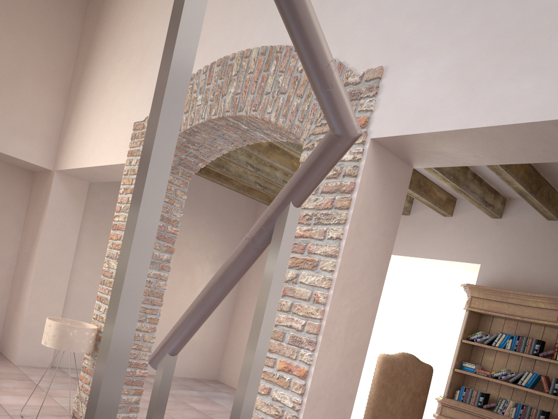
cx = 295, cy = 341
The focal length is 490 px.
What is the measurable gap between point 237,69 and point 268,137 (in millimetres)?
458

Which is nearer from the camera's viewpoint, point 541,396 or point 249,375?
point 249,375

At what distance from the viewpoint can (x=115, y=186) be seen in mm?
6053

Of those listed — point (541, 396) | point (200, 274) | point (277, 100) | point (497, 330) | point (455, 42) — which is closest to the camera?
point (455, 42)

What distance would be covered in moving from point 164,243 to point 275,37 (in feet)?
6.01

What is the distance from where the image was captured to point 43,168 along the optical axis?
5.53m

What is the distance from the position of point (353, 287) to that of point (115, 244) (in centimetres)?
249

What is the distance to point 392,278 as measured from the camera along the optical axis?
9214 mm

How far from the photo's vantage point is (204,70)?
3471 mm

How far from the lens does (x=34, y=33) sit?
16.9 feet

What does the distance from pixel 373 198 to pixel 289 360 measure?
91 centimetres

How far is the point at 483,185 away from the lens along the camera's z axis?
449 cm

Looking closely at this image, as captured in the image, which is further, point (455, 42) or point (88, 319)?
point (88, 319)

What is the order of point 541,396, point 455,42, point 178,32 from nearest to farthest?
1. point 178,32
2. point 455,42
3. point 541,396

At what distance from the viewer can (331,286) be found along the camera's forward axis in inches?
94.7

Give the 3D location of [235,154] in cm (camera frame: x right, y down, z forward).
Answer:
(-63, -194, 512)

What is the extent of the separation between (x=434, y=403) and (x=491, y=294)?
4.11 metres

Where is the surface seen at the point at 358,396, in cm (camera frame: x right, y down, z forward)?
(119, 105, 942)

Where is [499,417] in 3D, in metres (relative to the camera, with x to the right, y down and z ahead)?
(1.80, 0.67, 4.34)

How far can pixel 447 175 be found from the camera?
406 centimetres

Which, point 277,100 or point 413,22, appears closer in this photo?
point 413,22

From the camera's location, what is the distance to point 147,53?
13.7 feet

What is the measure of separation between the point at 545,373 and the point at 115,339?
445 cm
